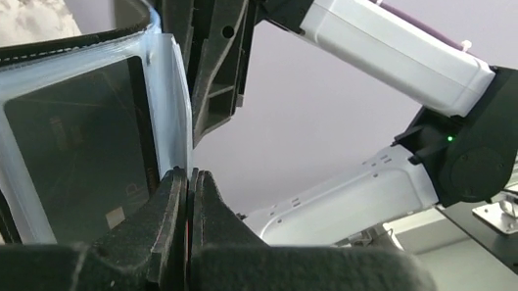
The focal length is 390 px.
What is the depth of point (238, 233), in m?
0.083
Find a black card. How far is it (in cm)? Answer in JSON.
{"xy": [81, 129], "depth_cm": 15.4}
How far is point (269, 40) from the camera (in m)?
0.634
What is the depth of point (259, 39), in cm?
63.3
